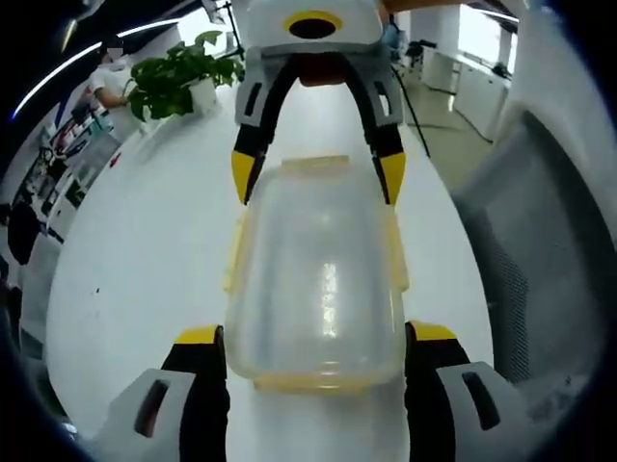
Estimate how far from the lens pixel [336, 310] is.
Around 15.8 cm.
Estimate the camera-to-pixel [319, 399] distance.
Around 13.3 cm.
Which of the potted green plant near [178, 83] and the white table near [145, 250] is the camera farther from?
The potted green plant.
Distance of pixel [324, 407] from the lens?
Around 12.8 cm.
